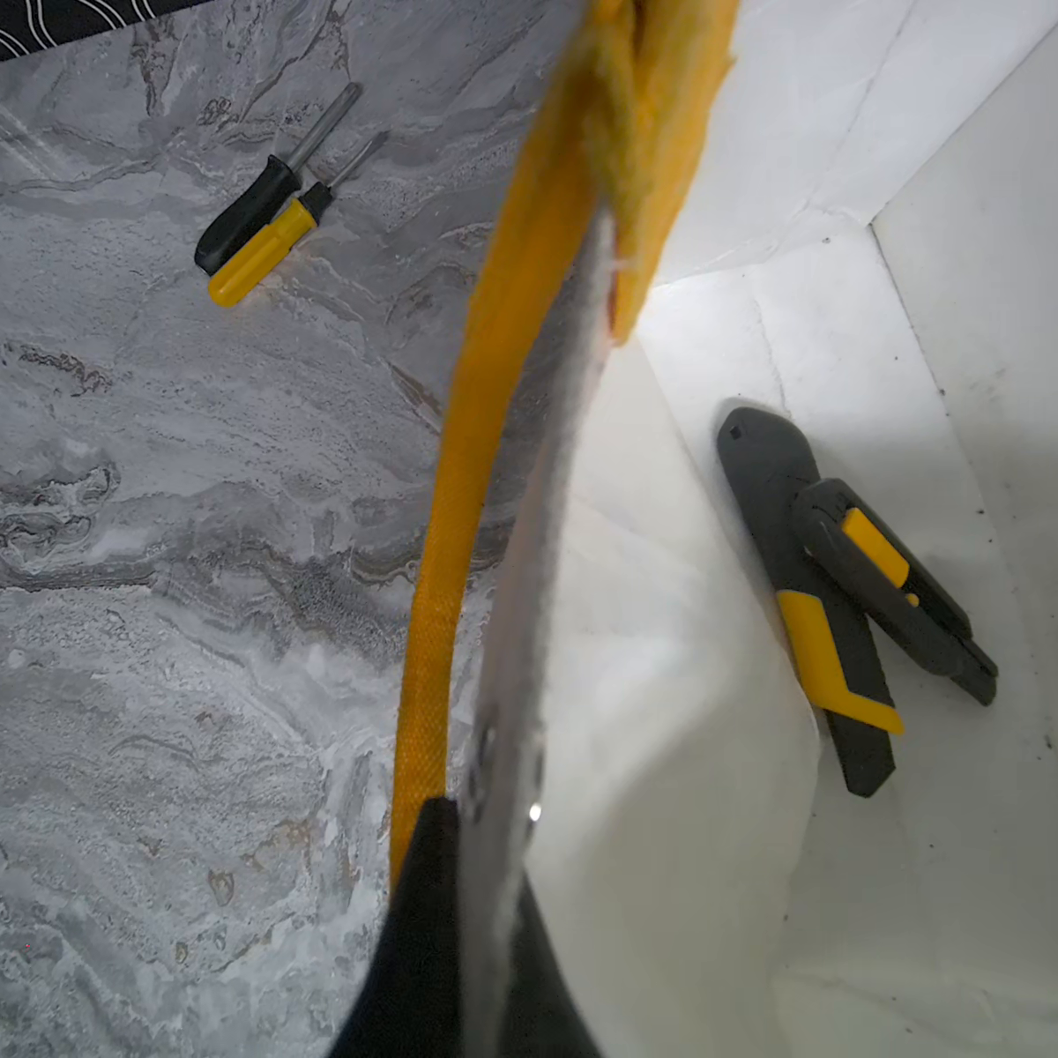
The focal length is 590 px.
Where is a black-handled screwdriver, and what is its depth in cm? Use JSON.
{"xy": [261, 200], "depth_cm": 35.0}
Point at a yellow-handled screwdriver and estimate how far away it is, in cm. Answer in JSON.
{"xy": [261, 255], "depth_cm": 34.7}
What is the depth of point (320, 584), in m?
0.32
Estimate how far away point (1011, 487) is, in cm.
24.4
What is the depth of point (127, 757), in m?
0.32
